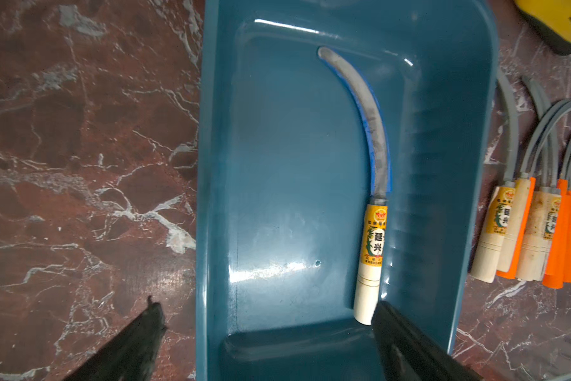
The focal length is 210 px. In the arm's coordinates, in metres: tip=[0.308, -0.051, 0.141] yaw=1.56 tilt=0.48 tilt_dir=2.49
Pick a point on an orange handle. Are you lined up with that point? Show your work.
Orange handle: pixel (509, 275)
Where the gripper would land: (231, 233)
Offset right in the picture ≈ 0.402 m
Offset up in the picture ≈ -0.088 m
Picture right, in the arm's axes = (cos(yaw), sin(yaw)) = (cos(1.56), sin(1.56)) = (0.011, 1.000)
Picture up, in the arm's axes = (-sin(yaw), cos(yaw)) = (-1.000, 0.011)
Move = offset right * picture right + offset up * picture up = 0.402 * (0.011, 1.000) + (-0.088) * (-1.000, 0.011) = (0.092, 0.401) m
Goal = tip + move = (0.308, -0.051) + (0.092, 0.401) = (0.400, 0.350) m
Distance to move = sqrt(0.092^2 + 0.401^2) = 0.411 m
Lined up (within 0.02 m)? 0.411 >= 0.02, so no
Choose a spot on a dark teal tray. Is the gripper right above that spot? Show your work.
Dark teal tray: pixel (283, 187)
Where the gripper would land: (231, 233)
Offset right in the picture ≈ 0.054 m
Offset up in the picture ≈ 0.042 m
Picture right, in the arm's axes = (cos(yaw), sin(yaw)) = (cos(1.56), sin(1.56)) = (0.011, 1.000)
Picture up, in the arm's axes = (-sin(yaw), cos(yaw)) = (-1.000, 0.011)
Move = offset right * picture right + offset up * picture up = 0.054 * (0.011, 1.000) + 0.042 * (-1.000, 0.011) = (-0.041, 0.054) m
Goal = tip + move = (0.308, -0.051) + (-0.041, 0.054) = (0.267, 0.003) m
Distance to move = sqrt((-0.041)^2 + 0.054^2) = 0.068 m
Lined up (within 0.02 m)? 0.068 >= 0.02, so no
